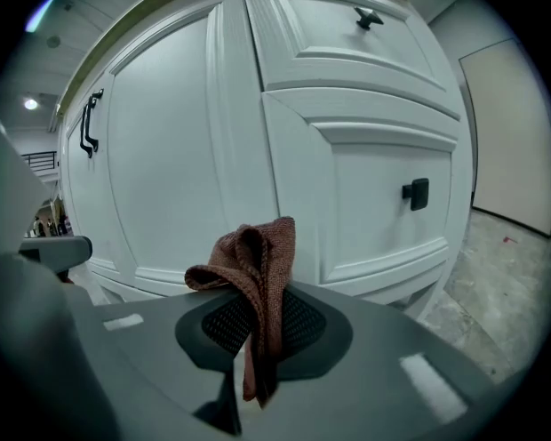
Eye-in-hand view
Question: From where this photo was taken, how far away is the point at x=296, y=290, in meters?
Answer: The estimated depth of the point at x=296, y=290 from the camera is 0.084 m.

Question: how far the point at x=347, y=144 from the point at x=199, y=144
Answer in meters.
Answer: Straight-line distance, the point at x=347, y=144 to the point at x=199, y=144: 0.126 m.

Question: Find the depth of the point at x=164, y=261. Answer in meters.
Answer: The depth of the point at x=164, y=261 is 0.144 m.

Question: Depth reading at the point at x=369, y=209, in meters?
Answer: The range from the camera to the point at x=369, y=209 is 0.108 m.

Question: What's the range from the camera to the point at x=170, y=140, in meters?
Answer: From the lens, the point at x=170, y=140 is about 0.097 m away.

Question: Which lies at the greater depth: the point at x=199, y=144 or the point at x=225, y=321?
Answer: When the point at x=199, y=144 and the point at x=225, y=321 are compared by camera distance, the farther is the point at x=199, y=144.

